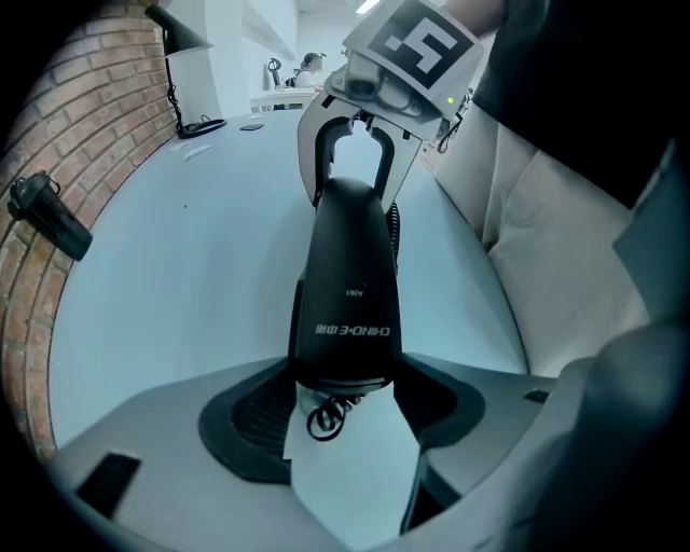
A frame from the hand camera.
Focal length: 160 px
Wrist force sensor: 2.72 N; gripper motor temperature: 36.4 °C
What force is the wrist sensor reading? It reads 2.72 N.
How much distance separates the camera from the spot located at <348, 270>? From the lens, the spot located at <348, 270> is about 0.097 m away.
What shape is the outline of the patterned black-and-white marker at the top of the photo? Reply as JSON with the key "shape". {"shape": "square"}
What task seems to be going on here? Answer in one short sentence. A gripper seems to be handling a black device on a pale tabletop.
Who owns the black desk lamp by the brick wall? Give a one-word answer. Unknown
